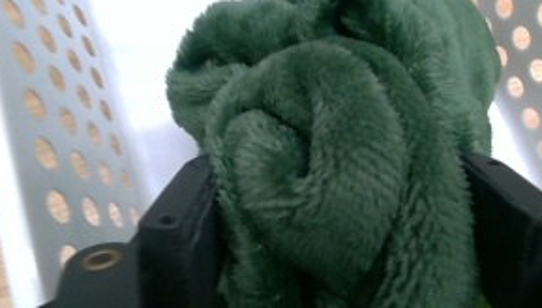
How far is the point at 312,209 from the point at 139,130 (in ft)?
0.400

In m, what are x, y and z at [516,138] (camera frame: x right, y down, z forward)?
(0.102, -0.007, 0.162)

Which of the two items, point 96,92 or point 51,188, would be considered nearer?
point 51,188

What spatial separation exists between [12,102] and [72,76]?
0.041 metres

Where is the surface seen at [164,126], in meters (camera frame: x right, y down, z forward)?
(-0.044, -0.011, 0.171)

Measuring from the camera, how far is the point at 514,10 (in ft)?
0.474

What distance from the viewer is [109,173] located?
0.465ft

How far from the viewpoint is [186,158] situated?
0.167 meters

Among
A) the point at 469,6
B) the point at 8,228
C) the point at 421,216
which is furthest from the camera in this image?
the point at 469,6

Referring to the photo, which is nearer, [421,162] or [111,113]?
[421,162]

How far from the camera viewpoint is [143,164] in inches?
6.57

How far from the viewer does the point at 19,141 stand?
98mm

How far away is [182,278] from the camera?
67mm

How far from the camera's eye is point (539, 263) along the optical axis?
66mm

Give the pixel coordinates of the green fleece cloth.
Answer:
[342, 158]

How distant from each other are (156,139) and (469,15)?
130mm

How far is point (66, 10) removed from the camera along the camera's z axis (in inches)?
6.15

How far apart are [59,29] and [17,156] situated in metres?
0.065
